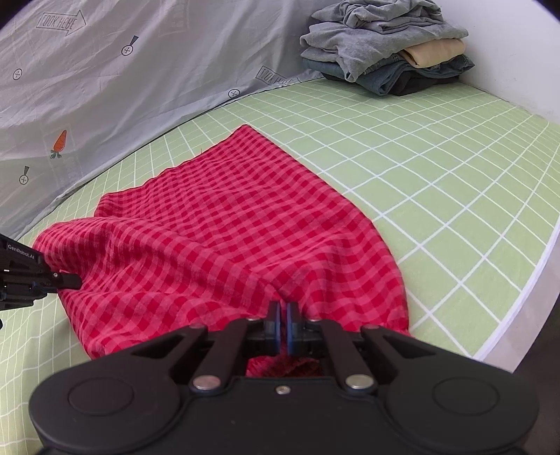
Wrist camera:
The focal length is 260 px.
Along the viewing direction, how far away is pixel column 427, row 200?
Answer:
23.0 centimeters
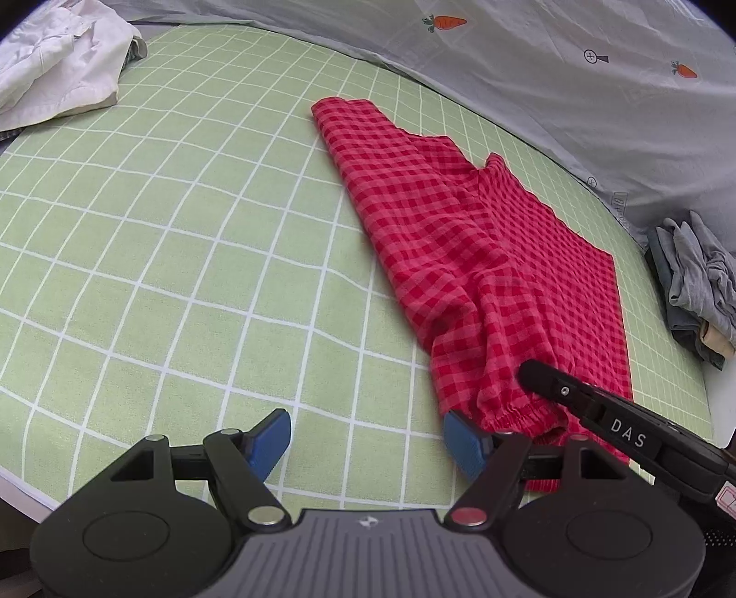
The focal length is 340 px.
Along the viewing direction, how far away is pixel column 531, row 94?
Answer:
47.8 centimeters
